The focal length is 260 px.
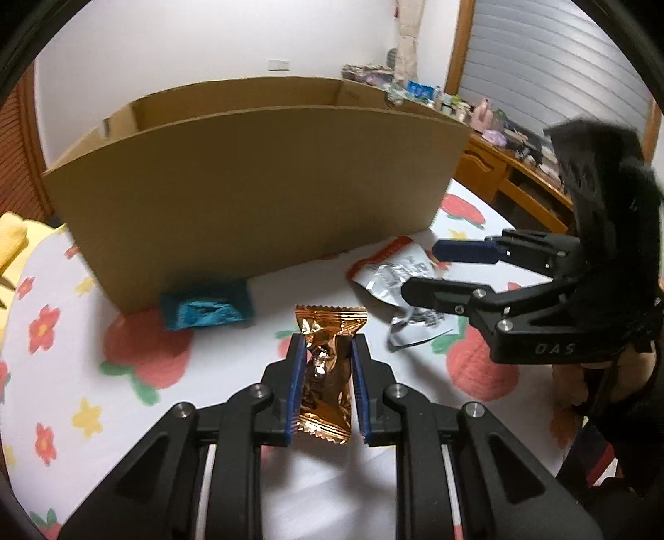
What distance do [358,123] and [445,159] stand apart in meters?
0.10

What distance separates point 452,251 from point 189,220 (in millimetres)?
185

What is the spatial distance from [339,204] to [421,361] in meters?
0.12

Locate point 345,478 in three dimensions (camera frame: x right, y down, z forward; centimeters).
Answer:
(0.8, 10.7, 10.4)

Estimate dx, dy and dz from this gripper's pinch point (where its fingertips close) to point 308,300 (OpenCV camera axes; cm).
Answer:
(-1.5, -1.8, 5.0)

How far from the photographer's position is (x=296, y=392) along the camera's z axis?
82mm

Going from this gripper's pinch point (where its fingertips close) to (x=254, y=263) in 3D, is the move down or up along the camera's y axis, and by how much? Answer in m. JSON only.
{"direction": "up", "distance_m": 0.043}

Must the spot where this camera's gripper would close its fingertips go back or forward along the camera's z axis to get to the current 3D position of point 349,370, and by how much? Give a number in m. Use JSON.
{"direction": "back", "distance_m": 0.020}

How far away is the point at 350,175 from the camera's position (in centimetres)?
15.5

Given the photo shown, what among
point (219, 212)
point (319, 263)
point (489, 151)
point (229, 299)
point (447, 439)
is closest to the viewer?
point (447, 439)

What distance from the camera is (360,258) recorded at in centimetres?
21.7

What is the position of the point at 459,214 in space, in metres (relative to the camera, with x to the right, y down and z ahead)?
(0.170, -0.080, 0.299)

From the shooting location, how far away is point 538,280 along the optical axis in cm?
23.7

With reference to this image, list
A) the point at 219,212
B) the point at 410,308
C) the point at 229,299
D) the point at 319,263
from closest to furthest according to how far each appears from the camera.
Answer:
the point at 219,212, the point at 229,299, the point at 410,308, the point at 319,263

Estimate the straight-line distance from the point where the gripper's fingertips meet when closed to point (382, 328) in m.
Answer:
0.06

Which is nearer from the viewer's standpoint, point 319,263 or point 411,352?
point 411,352

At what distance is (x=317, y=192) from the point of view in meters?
0.15

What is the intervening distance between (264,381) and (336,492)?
0.263 feet

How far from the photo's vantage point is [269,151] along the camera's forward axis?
0.12m

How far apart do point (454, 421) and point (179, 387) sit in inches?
5.68

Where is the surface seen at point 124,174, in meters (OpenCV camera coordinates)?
(-0.096, -0.047, 0.083)

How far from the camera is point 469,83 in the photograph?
1.22 metres

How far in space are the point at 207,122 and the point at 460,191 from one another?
37.5 cm

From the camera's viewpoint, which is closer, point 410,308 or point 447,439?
point 447,439

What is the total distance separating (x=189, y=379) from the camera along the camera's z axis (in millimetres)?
128

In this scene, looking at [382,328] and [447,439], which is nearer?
[447,439]

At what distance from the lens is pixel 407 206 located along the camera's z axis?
211 millimetres
